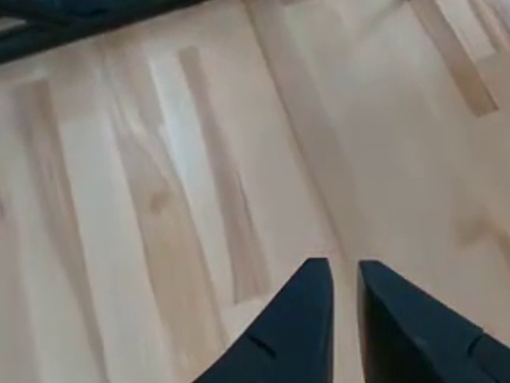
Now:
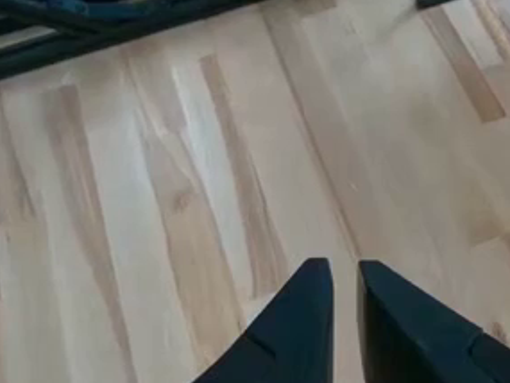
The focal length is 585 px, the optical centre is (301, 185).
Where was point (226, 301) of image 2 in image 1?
[205, 307]
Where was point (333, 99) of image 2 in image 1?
[318, 93]
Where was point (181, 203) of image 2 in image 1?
[158, 204]
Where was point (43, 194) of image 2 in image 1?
[14, 195]
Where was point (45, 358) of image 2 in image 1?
[16, 369]
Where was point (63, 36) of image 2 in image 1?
[35, 28]
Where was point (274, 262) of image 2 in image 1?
[256, 266]
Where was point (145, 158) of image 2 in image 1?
[121, 156]
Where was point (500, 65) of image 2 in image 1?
[492, 56]
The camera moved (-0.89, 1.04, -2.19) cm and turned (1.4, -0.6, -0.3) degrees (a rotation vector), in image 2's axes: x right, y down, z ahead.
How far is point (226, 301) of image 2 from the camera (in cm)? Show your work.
Same point in image 1: (205, 307)
Lens distortion: small
Without the rotation = (205, 307) rotated by (-1.4, 0.6, 0.3) degrees = (210, 321)
Parallax in y = 321 − 301 = 20 px
Pixels from centre = 321 − 185 = 136 px
Depth = (focal length × move down − pixels from centre × move ahead) / parallax = (585 × 1.04 − 136 × (-2.19)) / 20 = (608.4 − (-297.84)) / 20 = 906.24 / 20 = 45.3 cm
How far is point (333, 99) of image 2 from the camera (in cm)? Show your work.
Same point in image 1: (318, 93)
Lens distortion: small
Without the rotation = (318, 93) rotated by (-1.4, 0.6, 0.3) degrees = (325, 108)
Parallax in y = 108 − 99 = 9 px, too small to triangulate
Depth ≈ 52.3 cm
